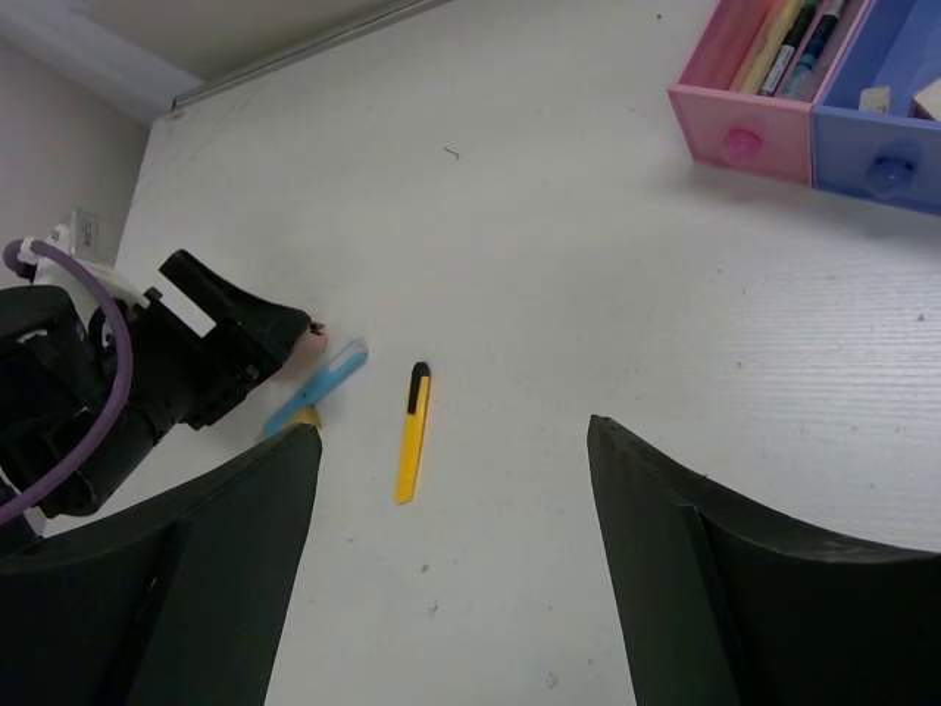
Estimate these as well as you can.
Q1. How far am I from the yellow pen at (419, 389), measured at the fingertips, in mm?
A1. It's 279mm.

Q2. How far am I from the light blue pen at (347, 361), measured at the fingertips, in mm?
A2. It's 331mm.

